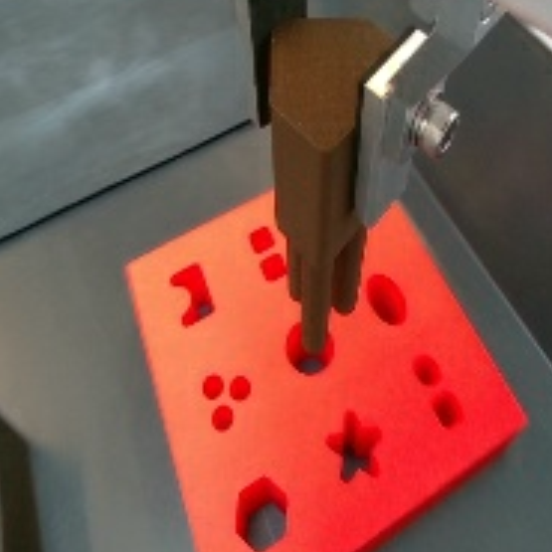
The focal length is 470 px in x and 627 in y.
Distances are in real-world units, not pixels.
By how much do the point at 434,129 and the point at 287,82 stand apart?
41 mm

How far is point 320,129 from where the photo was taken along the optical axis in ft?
0.384

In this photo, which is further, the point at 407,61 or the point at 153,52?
the point at 153,52

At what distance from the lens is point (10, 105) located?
1.538ft

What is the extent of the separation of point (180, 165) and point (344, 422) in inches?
11.38

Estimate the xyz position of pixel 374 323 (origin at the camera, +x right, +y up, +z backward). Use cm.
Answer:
(7.6, -2.7, -35.8)

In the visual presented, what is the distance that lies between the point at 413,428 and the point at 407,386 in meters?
0.023

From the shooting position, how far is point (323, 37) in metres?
0.132

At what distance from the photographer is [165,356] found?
14.11 inches

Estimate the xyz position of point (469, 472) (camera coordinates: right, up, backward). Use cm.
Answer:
(13.7, -10.4, -32.7)

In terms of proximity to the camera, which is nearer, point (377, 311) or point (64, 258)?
point (377, 311)

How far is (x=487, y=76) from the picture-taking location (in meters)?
0.368

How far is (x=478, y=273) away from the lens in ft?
1.407

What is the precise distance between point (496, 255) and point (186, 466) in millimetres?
297

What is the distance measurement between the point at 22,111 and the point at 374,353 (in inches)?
15.32

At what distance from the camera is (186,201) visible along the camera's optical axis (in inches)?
19.27

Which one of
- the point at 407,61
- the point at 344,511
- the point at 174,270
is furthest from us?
the point at 174,270

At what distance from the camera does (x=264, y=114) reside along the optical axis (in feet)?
0.504

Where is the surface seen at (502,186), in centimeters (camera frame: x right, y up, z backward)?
(19.4, 5.7, -38.5)

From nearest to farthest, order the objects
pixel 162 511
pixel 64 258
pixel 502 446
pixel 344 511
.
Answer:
pixel 344 511, pixel 502 446, pixel 162 511, pixel 64 258

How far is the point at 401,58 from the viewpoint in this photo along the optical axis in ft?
0.355

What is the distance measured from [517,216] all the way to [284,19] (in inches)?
12.38

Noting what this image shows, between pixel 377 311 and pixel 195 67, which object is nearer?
pixel 377 311
